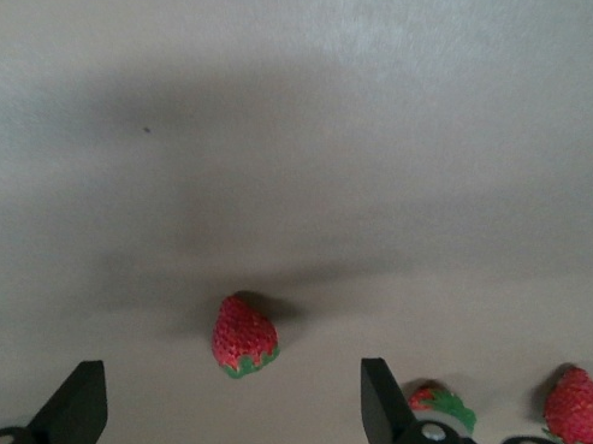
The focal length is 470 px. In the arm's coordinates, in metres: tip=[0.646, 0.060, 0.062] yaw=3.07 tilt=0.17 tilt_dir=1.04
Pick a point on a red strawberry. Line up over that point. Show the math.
Red strawberry: at (244, 339)
Going straight down, the gripper lands at: (251, 282)
Gap right in the image ≈ -0.002 m
Gap up in the image ≈ -0.019 m
Image right, in the arm's axes = (cos(yaw), sin(yaw)) = (cos(3.07), sin(3.07)) = (-0.997, 0.072)
Image up, in the arm's axes = (-sin(yaw), cos(yaw)) = (-0.072, -0.997)
Move = gap right × image right + gap up × image up = -0.002 × (-0.997, 0.072) + (-0.019) × (-0.072, -0.997) = (0.003, 0.019) m
Target = tip + move = (0.646, 0.060) + (0.003, 0.019) = (0.649, 0.079) m
Distance to move = √(0.003² + 0.019²) = 0.019 m
Already lined up (within 0.02 m)? 0.019 < 0.02, so yes
